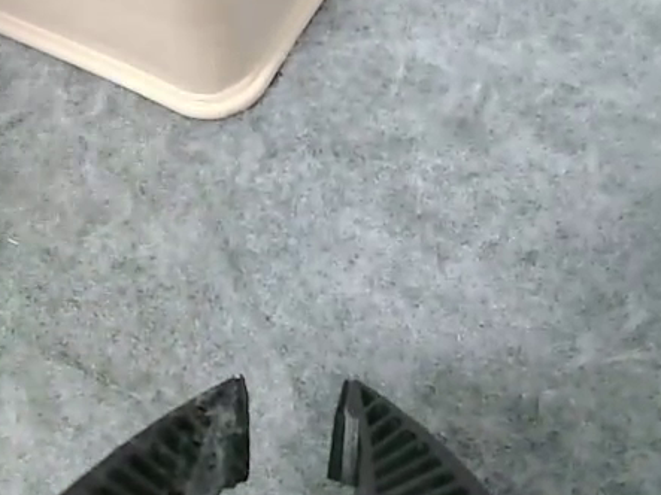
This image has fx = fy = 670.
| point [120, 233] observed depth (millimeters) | 181 |
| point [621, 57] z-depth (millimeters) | 205 |
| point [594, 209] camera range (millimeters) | 184 |
